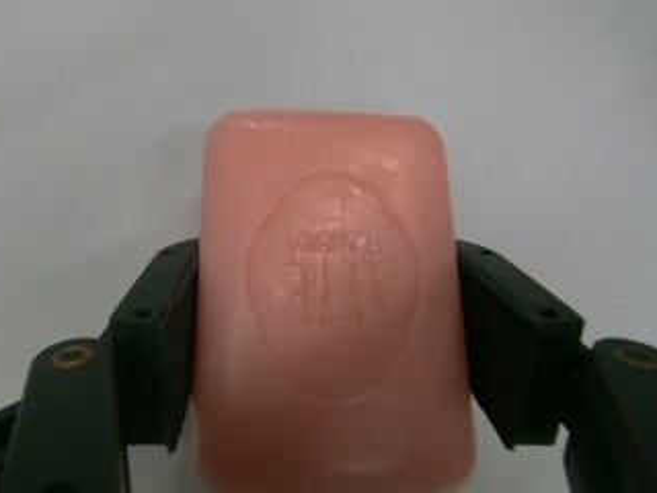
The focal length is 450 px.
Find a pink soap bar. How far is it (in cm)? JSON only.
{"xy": [331, 374], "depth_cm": 7.0}
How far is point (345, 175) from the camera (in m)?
0.08
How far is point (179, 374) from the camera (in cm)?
7.3
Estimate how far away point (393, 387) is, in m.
0.07
